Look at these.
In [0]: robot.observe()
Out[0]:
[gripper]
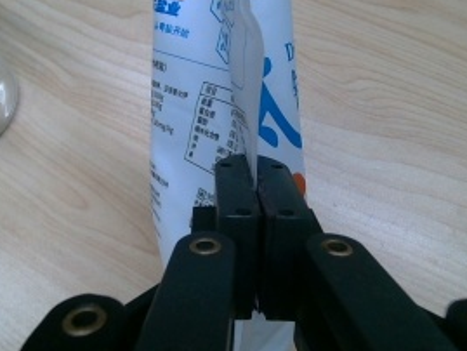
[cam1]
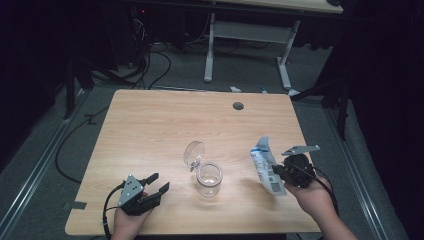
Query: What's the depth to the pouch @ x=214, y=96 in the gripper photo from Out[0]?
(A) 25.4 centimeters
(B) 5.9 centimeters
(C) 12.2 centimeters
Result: C
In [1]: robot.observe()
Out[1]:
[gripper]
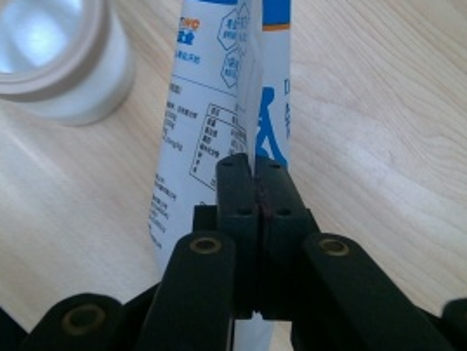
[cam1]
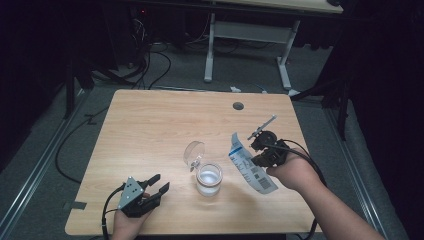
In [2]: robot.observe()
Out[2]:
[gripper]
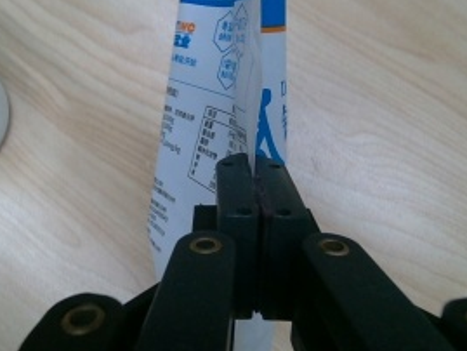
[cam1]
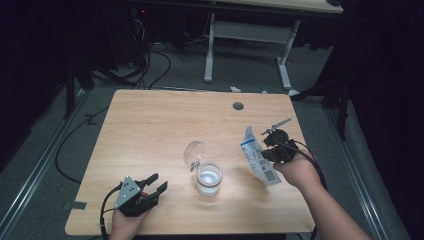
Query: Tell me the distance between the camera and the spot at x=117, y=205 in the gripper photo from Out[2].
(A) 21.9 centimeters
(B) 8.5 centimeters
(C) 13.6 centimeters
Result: A
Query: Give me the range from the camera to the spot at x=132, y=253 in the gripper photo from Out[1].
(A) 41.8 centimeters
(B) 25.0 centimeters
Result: B
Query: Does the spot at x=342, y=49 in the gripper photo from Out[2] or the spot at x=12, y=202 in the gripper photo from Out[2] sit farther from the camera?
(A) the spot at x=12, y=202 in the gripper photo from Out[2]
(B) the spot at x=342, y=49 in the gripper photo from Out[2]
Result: B
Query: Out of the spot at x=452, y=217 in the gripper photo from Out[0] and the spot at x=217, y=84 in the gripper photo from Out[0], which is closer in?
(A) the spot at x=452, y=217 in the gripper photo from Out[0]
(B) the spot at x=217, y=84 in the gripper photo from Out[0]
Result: B
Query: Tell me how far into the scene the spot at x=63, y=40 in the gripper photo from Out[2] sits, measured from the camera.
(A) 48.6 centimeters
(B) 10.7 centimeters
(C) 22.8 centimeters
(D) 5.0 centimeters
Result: C
